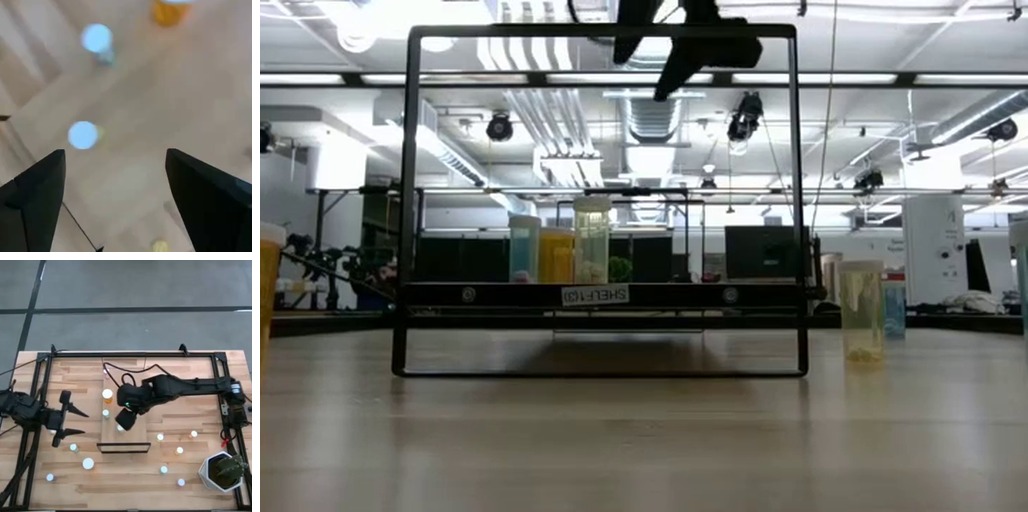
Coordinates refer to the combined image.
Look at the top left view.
### What depth does the camera see the white-capped bottle at (83, 135) at? Use a full sentence.
From where the picture was taken, the white-capped bottle at (83, 135) is about 8.4 inches away.

### sideways move needed to align with the white-capped bottle at (83, 135)? Use a full sentence.
The left-right offset of the white-capped bottle at (83, 135) with respect to the end effector is 1.0 inches left.

